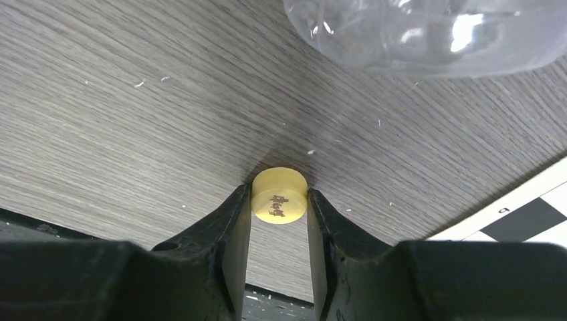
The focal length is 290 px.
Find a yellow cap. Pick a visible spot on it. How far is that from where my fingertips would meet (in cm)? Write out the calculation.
Where the fingertips would meet: pixel (279, 194), depth: about 14.9 cm
Yellow cap: pixel (278, 184), depth: about 13.6 cm
Forward = object depth - fingertip depth = 13.6 - 14.9 = -1.3 cm
Right of the fingertips: about 0.0 cm
Down from the fingertips: about -0.6 cm
Distance = sqrt(forward^2 + right^2 + down^2) = sqrt((-1.3)^2 + 0.0^2 + (-0.6)^2) = 1.4 cm
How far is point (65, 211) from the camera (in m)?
0.161
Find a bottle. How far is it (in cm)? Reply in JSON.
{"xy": [436, 38], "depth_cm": 10.4}
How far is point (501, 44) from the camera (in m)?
0.106
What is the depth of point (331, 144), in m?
0.135
